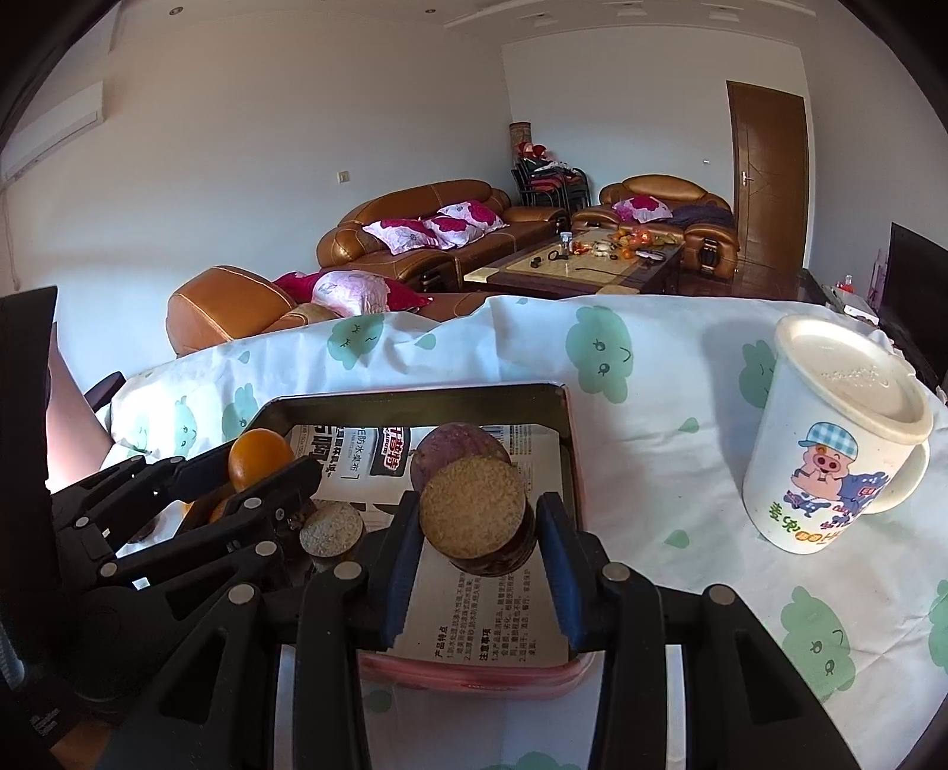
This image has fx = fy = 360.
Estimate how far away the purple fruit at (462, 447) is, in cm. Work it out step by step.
True span ≈ 4.0 cm
Edges: (410, 465), (493, 438)
Apparent span = sqrt((493 - 410)^2 + (465 - 438)^2) = 87 px
Distance = focal length * true span / apparent span = 360 * 4.0 / 87 = 16.6 cm
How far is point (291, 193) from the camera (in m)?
1.995
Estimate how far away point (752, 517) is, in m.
0.150
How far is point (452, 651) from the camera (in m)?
0.128
